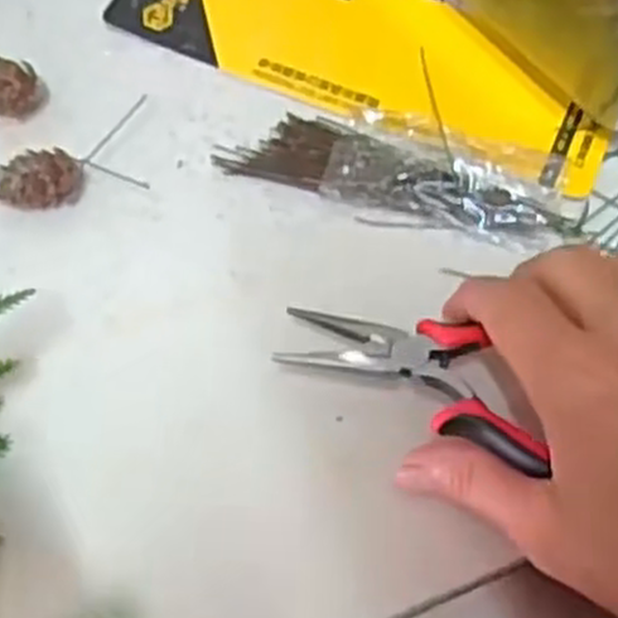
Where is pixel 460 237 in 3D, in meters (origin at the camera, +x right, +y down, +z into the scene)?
(0.059, -0.028, 0.368)

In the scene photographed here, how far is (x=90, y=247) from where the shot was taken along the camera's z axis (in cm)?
36.7

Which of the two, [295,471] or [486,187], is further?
[486,187]

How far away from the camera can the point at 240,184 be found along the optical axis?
14.93 inches

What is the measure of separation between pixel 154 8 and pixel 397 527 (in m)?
0.25

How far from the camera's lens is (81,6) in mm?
423

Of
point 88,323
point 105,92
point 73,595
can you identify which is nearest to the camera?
point 73,595

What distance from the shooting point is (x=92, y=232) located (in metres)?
0.37

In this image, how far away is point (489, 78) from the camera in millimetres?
402

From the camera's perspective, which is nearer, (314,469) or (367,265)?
(314,469)

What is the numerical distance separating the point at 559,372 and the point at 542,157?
13.5 centimetres

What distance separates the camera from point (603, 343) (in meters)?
0.27

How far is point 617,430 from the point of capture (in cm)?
25.7

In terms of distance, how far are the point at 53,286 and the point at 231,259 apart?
6.8 centimetres

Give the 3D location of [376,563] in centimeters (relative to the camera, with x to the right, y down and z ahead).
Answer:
(2.2, 8.2, 31.4)

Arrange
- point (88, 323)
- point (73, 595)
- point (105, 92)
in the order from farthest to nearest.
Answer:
point (105, 92) → point (88, 323) → point (73, 595)

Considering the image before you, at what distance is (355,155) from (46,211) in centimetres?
12.4

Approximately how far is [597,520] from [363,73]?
219 millimetres

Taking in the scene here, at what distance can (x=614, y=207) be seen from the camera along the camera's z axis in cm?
37.4

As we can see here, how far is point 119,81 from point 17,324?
0.12m

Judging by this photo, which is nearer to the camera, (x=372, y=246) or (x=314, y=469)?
(x=314, y=469)

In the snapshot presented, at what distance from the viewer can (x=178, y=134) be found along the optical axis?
1.279 feet

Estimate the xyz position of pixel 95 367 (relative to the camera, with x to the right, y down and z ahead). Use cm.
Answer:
(-7.7, 2.1, 34.7)
